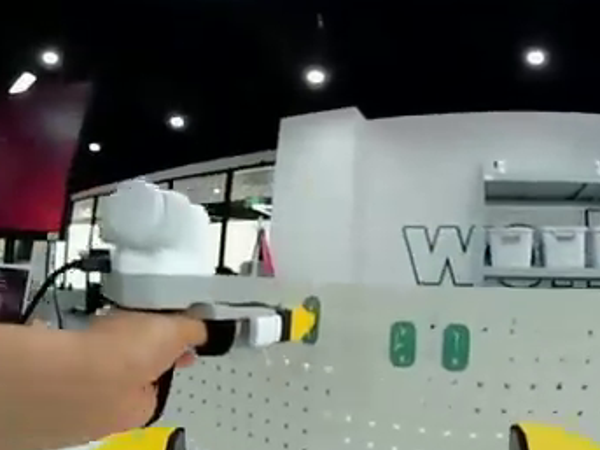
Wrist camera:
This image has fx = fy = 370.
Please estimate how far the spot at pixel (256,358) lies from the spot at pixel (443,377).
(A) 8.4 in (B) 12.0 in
A
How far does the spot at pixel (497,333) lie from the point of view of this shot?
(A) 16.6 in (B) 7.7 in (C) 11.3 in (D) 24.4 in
C
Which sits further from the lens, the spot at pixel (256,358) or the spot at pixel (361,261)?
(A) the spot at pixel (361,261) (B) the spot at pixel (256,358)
A
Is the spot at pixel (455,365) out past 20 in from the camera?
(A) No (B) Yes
A
